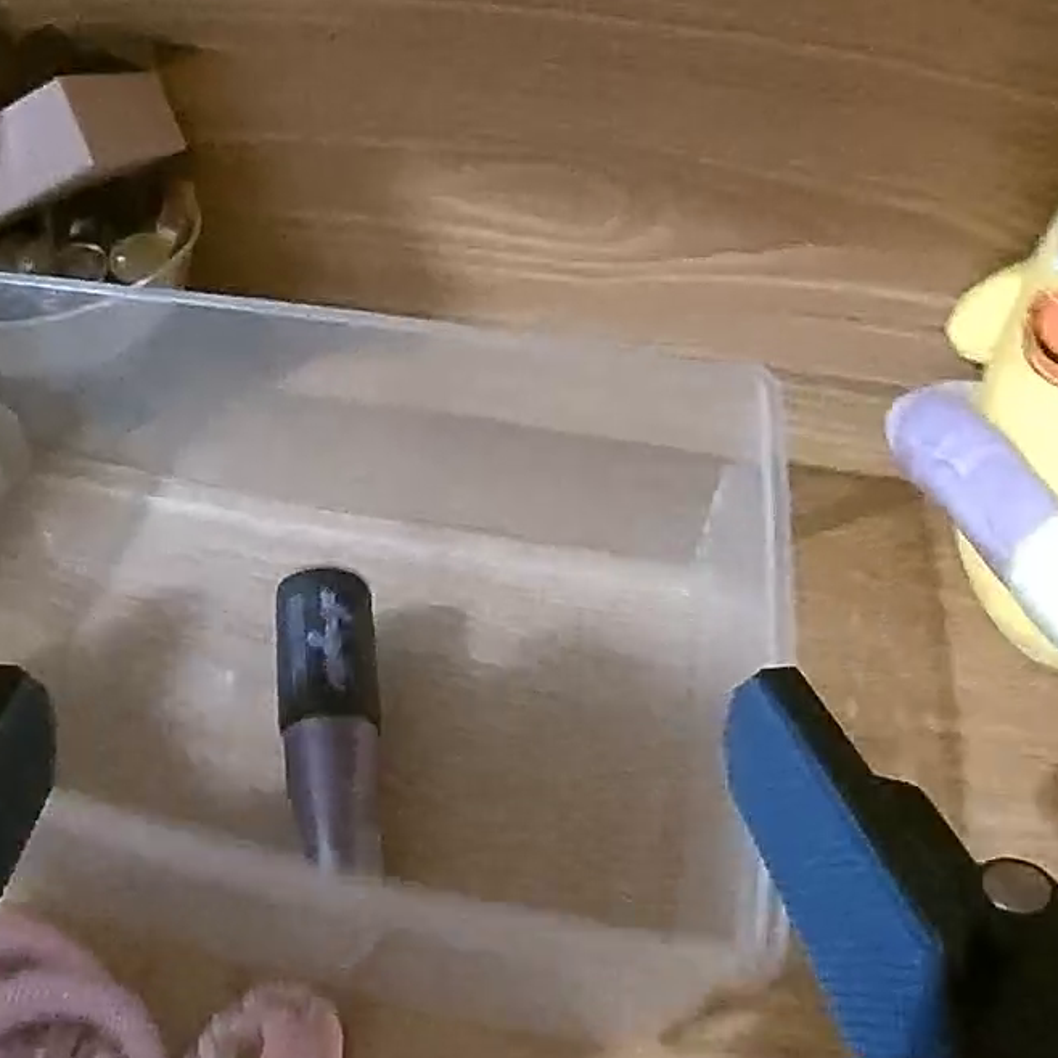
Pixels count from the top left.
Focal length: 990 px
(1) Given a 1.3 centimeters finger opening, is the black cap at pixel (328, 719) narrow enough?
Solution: no
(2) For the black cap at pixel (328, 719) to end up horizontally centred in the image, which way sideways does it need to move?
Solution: right
